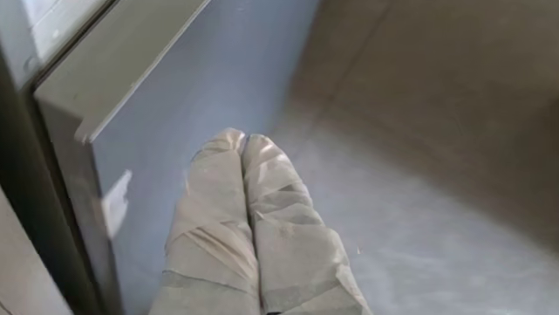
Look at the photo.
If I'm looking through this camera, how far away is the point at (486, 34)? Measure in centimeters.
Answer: 159.5 centimeters
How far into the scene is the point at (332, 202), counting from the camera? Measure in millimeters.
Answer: 1293 millimeters
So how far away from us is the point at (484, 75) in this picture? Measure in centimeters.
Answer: 152.8 centimeters
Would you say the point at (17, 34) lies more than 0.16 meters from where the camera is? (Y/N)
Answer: Y
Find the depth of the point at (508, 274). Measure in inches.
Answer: 50.7 inches
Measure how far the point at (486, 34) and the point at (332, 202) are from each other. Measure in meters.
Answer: 0.656 meters
